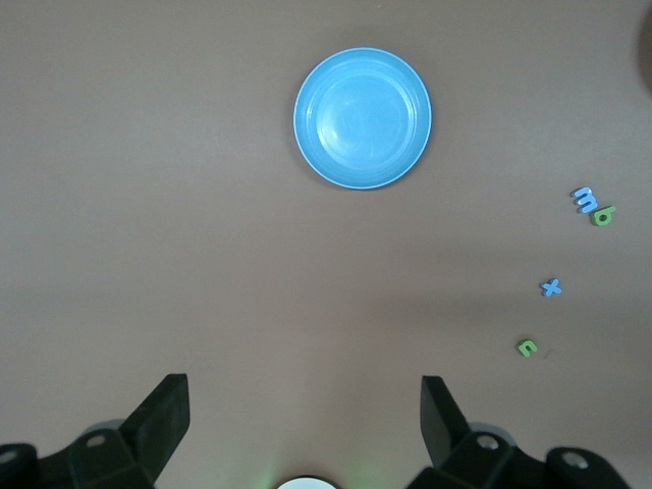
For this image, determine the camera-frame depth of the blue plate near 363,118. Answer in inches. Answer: 23.2 inches or so.
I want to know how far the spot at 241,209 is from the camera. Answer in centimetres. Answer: 62.3 centimetres or so.
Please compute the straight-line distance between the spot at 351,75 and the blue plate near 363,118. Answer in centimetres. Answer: About 6.3 centimetres, straight-line.
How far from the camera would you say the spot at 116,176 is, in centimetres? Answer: Its depth is about 62.3 centimetres.
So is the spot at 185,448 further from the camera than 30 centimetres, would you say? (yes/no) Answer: yes
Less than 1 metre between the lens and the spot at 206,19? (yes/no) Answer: yes
